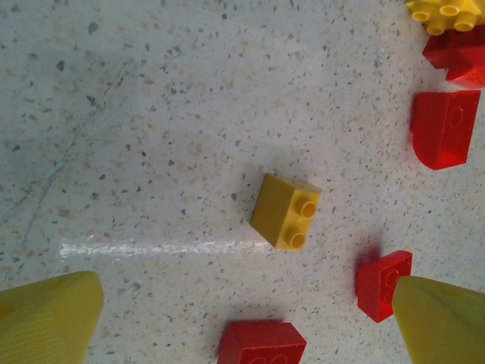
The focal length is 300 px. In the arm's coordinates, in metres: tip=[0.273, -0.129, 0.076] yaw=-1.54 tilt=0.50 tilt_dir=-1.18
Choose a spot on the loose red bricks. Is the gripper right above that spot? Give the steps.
Loose red bricks: at (382, 284)
Going straight down, the gripper lands at: (188, 214)
Error right in the image ≈ 0.127 m
Error up in the image ≈ -0.069 m
Image right, in the arm's axes = (cos(yaw), sin(yaw)) = (cos(-1.54), sin(-1.54)) = (0.031, -1.000)
Image up, in the arm's axes = (-sin(yaw), cos(yaw)) = (1.000, 0.031)
Move = error right * image right + error up * image up = 0.127 * (0.031, -1.000) + (-0.069) * (1.000, 0.031) = (-0.065, -0.129) m
Target = tip + move = (0.273, -0.129) + (-0.065, -0.129) = (0.208, -0.258) m
Length of the move = sqrt((-0.065)^2 + (-0.129)^2) = 0.144 m
Lined up (within 0.02 m)? 0.144 >= 0.02, so no
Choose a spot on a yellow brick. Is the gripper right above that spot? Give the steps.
Yellow brick: at (286, 210)
Going straight down, the gripper lands at: (188, 214)
Error right in the image ≈ 0.040 m
Error up in the image ≈ 0.006 m
Image right, in the arm's axes = (cos(yaw), sin(yaw)) = (cos(-1.54), sin(-1.54)) = (0.031, -1.000)
Image up, in the arm's axes = (-sin(yaw), cos(yaw)) = (1.000, 0.031)
Move = error right * image right + error up * image up = 0.040 * (0.031, -1.000) + 0.006 * (1.000, 0.031) = (0.007, -0.040) m
Target = tip + move = (0.273, -0.129) + (0.007, -0.040) = (0.280, -0.169) m
Length of the move = sqrt(0.007^2 + (-0.040)^2) = 0.041 m
Lined up (within 0.02 m)? 0.041 >= 0.02, so no
